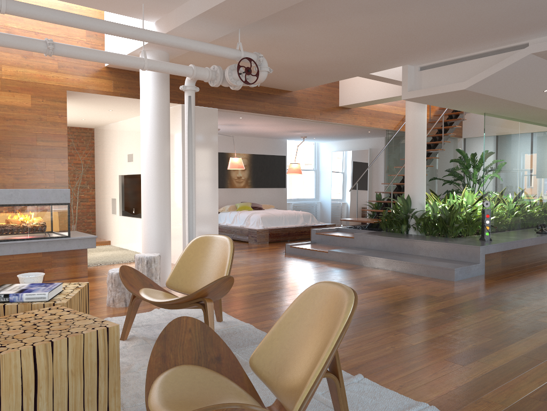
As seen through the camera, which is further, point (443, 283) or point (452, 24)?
point (443, 283)

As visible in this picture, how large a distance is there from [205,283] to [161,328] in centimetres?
53

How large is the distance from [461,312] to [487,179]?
12.6 ft

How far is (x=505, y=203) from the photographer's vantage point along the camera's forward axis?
7854 millimetres

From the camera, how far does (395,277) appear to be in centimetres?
588

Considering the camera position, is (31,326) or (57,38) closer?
(31,326)

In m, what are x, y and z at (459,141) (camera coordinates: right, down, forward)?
(4.47, -1.55, 11.41)

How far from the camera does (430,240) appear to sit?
22.0 ft

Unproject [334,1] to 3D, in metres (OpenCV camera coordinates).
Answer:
(0.52, -1.74, 4.04)

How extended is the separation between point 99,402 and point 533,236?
698 centimetres

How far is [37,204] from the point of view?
5.48m

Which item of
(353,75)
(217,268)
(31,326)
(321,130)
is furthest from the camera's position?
(321,130)

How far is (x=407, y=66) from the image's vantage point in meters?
6.17

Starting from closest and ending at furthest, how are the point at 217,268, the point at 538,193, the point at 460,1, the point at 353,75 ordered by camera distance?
the point at 217,268, the point at 460,1, the point at 353,75, the point at 538,193

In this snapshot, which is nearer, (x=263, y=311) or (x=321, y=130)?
(x=263, y=311)

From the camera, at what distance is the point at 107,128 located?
8859 mm

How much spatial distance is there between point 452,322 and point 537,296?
1.55m

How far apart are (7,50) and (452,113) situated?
8278mm

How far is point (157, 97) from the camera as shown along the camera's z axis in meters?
5.24

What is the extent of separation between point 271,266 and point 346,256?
1.15 m

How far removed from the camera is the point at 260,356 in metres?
2.05

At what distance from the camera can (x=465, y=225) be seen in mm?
7241

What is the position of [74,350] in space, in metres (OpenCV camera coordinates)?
(-0.82, 0.60, 1.96)
